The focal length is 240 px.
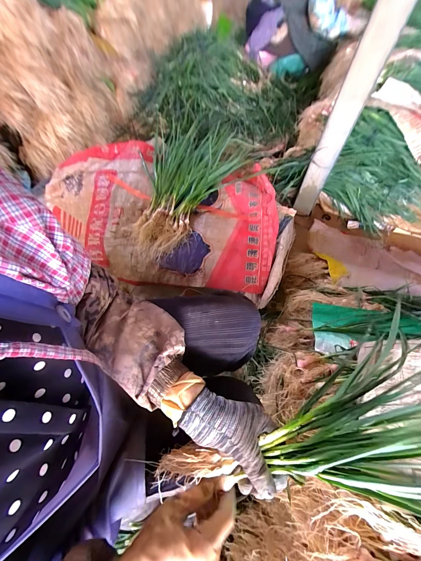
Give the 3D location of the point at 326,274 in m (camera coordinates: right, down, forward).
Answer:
(0.404, -0.019, 0.843)

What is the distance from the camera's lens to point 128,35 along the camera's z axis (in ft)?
3.802

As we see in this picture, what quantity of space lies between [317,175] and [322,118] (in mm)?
323

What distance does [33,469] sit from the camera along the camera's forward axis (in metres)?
0.197

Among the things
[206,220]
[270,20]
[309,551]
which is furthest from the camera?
[270,20]

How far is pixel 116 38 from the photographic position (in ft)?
3.676

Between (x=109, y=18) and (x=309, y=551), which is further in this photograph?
(x=109, y=18)

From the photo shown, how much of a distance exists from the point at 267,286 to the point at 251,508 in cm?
50.8

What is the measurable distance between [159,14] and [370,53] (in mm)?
1240

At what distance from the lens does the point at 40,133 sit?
3.443ft

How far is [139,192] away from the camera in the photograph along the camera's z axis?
0.808 meters

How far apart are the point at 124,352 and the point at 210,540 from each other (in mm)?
224

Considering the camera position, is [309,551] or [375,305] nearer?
[309,551]

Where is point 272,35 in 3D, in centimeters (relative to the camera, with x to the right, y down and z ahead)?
(37.6, -149.7, 147.6)

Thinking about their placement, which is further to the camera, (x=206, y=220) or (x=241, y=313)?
(x=206, y=220)

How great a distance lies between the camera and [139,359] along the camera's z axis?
0.322 m

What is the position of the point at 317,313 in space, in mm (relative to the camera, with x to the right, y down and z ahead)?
(301, 94, 684)

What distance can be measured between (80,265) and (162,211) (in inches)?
20.21

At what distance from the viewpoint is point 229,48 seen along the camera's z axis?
1312 mm

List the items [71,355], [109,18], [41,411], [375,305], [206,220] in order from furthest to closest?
[109,18], [206,220], [375,305], [71,355], [41,411]

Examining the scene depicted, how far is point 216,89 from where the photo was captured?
52.23 inches

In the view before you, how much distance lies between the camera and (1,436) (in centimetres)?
17.4

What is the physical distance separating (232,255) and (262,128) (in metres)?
1.059
